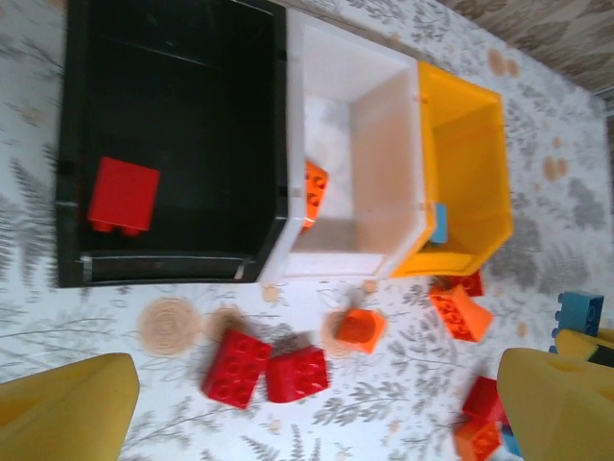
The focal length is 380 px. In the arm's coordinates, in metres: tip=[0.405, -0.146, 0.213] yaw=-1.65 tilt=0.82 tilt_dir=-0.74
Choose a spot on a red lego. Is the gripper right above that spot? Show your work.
Red lego: at (237, 367)
Going straight down, the gripper lands at: (161, 322)
Offset right in the image ≈ 0.049 m
Offset up in the image ≈ -0.032 m
Image right, in the arm's axes = (cos(yaw), sin(yaw)) = (cos(-1.65), sin(-1.65)) = (-0.079, -0.997)
Image up, in the arm's axes = (-sin(yaw), cos(yaw)) = (0.997, -0.079)
Move = offset right * image right + offset up * image up = 0.049 * (-0.079, -0.997) + (-0.032) * (0.997, -0.079) = (-0.036, -0.046) m
Target = tip + move = (0.405, -0.146) + (-0.036, -0.046) = (0.369, -0.192) m
Length of the move = sqrt((-0.036)^2 + (-0.046)^2) = 0.058 m
Lined up (within 0.02 m)? 0.058 >= 0.02, so no
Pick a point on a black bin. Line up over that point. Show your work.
Black bin: at (176, 84)
Going straight down, the gripper lands at: (161, 322)
Offset right in the image ≈ 0.001 m
Offset up in the image ≈ 0.173 m
Image right, in the arm's axes = (cos(yaw), sin(yaw)) = (cos(-1.65), sin(-1.65)) = (-0.079, -0.997)
Image up, in the arm's axes = (-sin(yaw), cos(yaw)) = (0.997, -0.079)
Move = offset right * image right + offset up * image up = 0.001 * (-0.079, -0.997) + 0.173 * (0.997, -0.079) = (0.172, -0.015) m
Target = tip + move = (0.405, -0.146) + (0.172, -0.015) = (0.577, -0.161) m
Length of the move = sqrt(0.172^2 + (-0.015)^2) = 0.173 m
Already lined up (within 0.02 m)? 0.173 >= 0.02, so no
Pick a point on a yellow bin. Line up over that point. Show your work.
Yellow bin: at (463, 125)
Going straight down, the gripper lands at: (161, 322)
Offset right in the image ≈ 0.286 m
Offset up in the image ≈ 0.190 m
Image right, in the arm's axes = (cos(yaw), sin(yaw)) = (cos(-1.65), sin(-1.65)) = (-0.079, -0.997)
Image up, in the arm's axes = (-sin(yaw), cos(yaw)) = (0.997, -0.079)
Move = offset right * image right + offset up * image up = 0.286 * (-0.079, -0.997) + 0.190 * (0.997, -0.079) = (0.167, -0.300) m
Target = tip + move = (0.405, -0.146) + (0.167, -0.300) = (0.572, -0.446) m
Length of the move = sqrt(0.167^2 + (-0.300)^2) = 0.343 m
Already lined up (within 0.02 m)? 0.343 >= 0.02, so no
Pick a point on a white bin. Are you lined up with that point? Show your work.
White bin: at (352, 86)
Going straight down, the gripper lands at: (161, 322)
Offset right in the image ≈ 0.145 m
Offset up in the image ≈ 0.198 m
Image right, in the arm's axes = (cos(yaw), sin(yaw)) = (cos(-1.65), sin(-1.65)) = (-0.079, -0.997)
Image up, in the arm's axes = (-sin(yaw), cos(yaw)) = (0.997, -0.079)
Move = offset right * image right + offset up * image up = 0.145 * (-0.079, -0.997) + 0.198 * (0.997, -0.079) = (0.186, -0.160) m
Target = tip + move = (0.405, -0.146) + (0.186, -0.160) = (0.591, -0.306) m
Length of the move = sqrt(0.186^2 + (-0.160)^2) = 0.245 m
Lined up (within 0.02 m)? 0.245 >= 0.02, so no
